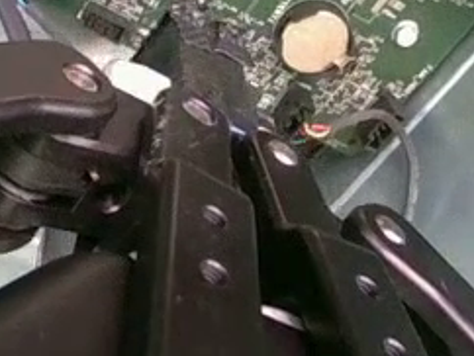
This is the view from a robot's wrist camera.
Where in the image can you see the coin battery?
Answer: (x=314, y=34)
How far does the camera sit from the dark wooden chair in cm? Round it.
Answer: not in the image
